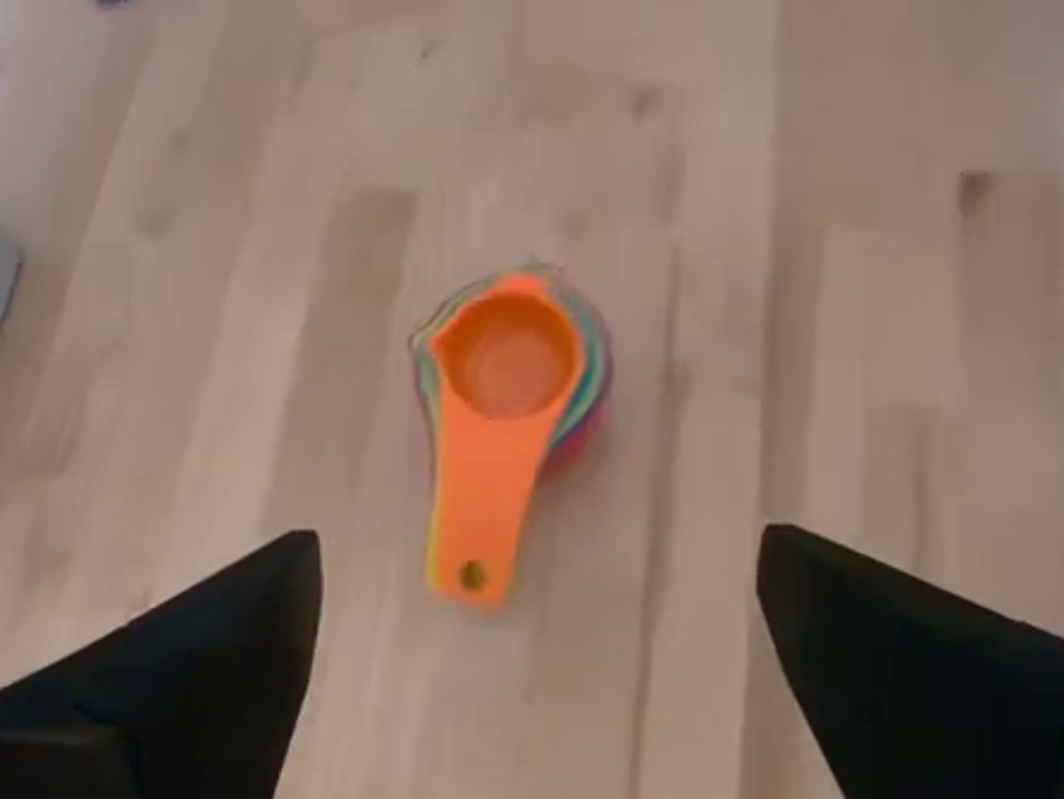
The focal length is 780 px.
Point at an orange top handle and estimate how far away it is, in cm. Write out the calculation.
Position in the image: (506, 354)
Endpoints: (504, 600), (507, 275)
Apparent size = √((507 − 504)² + (600 − 275)²) = 325 px
True size ≈ 13.4 cm
Depth = focal length × true size ÷ apparent size = 780 × 13.4 ÷ 325 = 32.2 cm
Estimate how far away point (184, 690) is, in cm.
6.7
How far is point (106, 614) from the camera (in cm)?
37.6
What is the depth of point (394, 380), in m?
0.395
